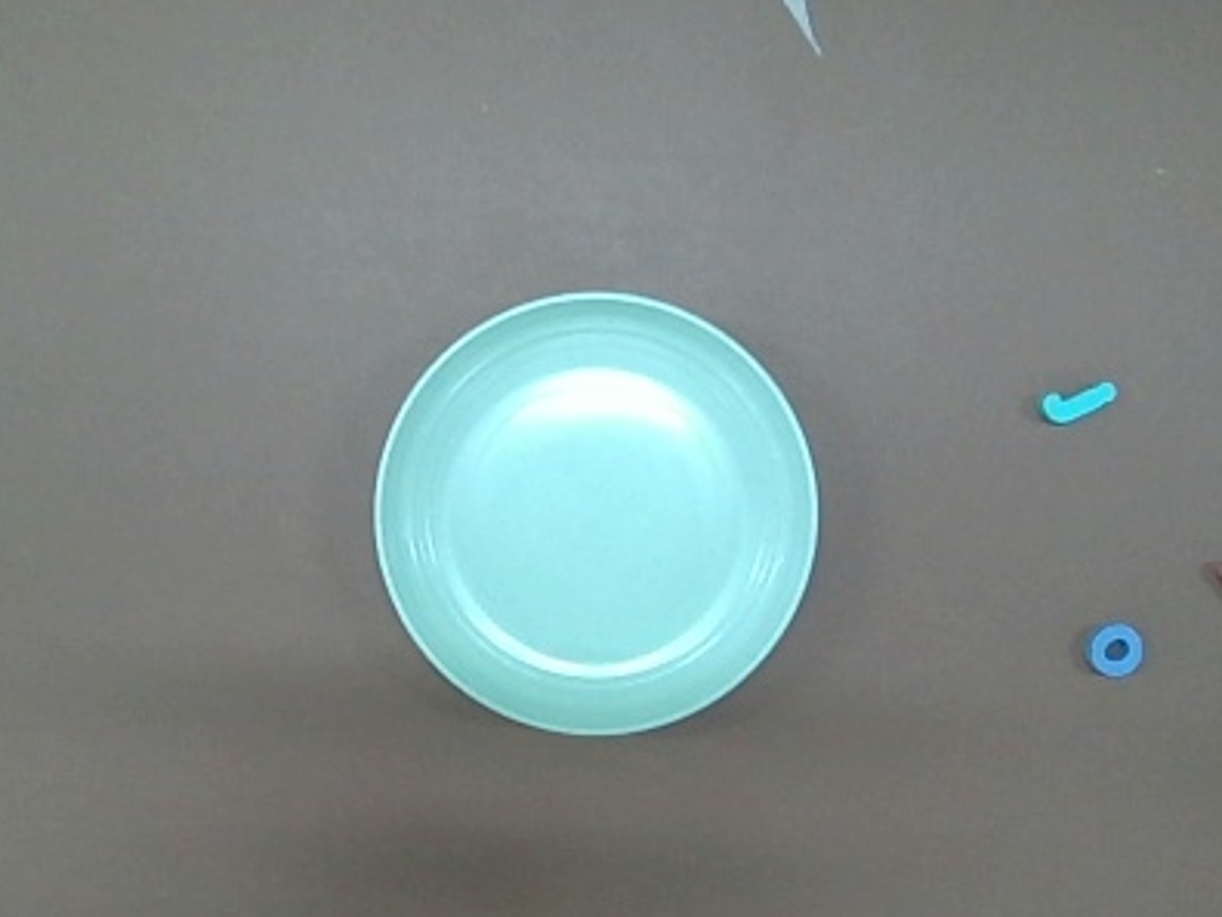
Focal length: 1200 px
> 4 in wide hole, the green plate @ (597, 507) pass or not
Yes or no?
No.
